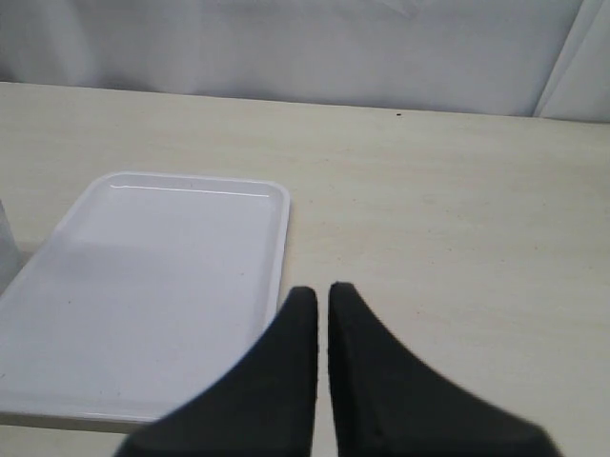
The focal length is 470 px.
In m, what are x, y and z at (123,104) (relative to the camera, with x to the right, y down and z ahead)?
(-0.263, -0.152, 0.688)

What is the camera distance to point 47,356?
32.8cm

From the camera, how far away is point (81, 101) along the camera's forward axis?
0.688m

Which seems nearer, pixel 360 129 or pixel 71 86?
pixel 360 129

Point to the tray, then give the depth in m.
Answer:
(142, 287), 0.386 m

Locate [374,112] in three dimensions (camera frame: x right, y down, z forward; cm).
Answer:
(10.5, -14.4, 70.6)

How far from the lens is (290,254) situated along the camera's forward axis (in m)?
0.431

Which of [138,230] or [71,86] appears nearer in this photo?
[138,230]

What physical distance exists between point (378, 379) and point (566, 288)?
40.8cm

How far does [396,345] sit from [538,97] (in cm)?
70.9

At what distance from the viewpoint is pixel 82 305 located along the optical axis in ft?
1.206

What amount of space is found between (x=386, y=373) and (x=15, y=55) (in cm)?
84.2

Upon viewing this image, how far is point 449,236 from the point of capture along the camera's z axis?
46.6cm

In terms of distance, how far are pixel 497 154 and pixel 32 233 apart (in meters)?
0.539

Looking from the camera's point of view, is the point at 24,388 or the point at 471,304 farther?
the point at 471,304

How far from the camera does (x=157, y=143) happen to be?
0.594 metres

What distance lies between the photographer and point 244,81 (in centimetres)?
71.4

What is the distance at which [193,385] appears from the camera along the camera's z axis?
1.037ft
